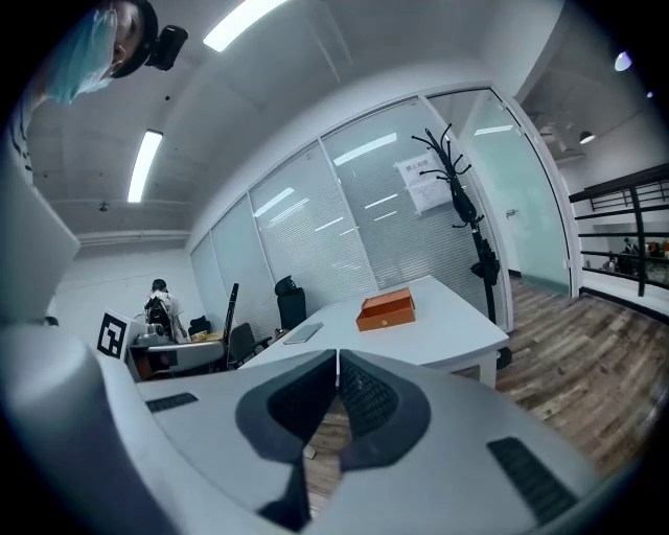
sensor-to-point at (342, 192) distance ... 1.4 m
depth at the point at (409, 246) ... 1.2 m
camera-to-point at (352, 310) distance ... 1.0 m
